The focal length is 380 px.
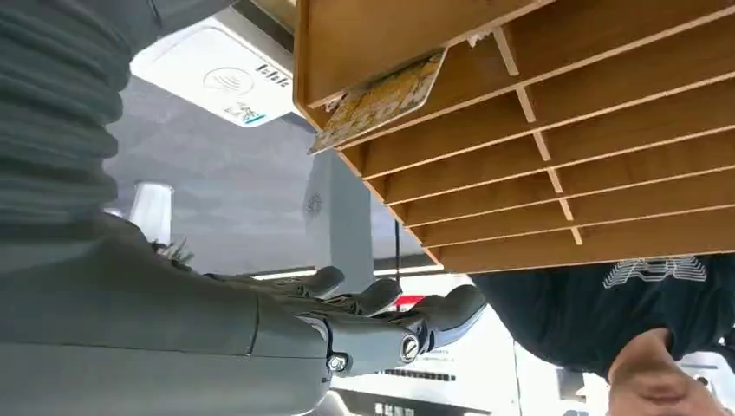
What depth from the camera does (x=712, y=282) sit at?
2.360 ft

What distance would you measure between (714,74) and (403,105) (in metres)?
0.11

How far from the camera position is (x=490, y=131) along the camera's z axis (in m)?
0.18

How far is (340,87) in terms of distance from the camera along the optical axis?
176mm

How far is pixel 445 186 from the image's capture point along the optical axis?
21.0 cm

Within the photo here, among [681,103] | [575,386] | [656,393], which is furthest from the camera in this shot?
[575,386]

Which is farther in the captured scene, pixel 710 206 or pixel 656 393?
pixel 656 393

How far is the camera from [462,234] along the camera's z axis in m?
0.25

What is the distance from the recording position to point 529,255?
9.56 inches

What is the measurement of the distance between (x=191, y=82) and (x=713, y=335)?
3.174 ft

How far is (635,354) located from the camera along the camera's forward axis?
66.4 cm

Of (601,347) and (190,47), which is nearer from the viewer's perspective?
(190,47)

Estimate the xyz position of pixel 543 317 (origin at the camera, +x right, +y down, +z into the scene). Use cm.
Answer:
(32.2, 19.7, 68.8)

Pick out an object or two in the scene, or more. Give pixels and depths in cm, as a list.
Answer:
- card (380, 100): 14.4 cm

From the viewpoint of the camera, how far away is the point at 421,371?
552.0cm

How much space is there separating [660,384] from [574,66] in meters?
0.70

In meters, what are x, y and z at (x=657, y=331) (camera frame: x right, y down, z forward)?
(0.537, 0.225, 0.689)

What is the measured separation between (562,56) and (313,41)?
0.389 ft
